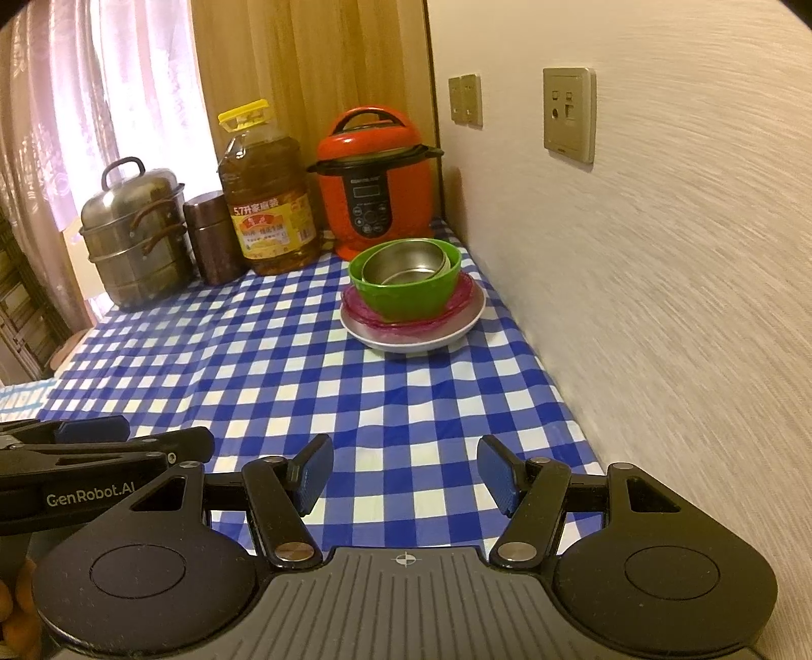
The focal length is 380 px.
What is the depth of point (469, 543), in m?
0.287
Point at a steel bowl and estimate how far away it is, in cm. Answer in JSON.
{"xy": [412, 260], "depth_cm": 52.8}
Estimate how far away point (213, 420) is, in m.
0.432
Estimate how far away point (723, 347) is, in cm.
16.5
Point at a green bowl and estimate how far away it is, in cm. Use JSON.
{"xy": [415, 301], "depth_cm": 45.5}
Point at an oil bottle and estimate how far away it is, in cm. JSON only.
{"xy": [260, 170], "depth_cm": 60.7}
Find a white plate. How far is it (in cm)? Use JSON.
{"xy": [359, 331], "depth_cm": 48.2}
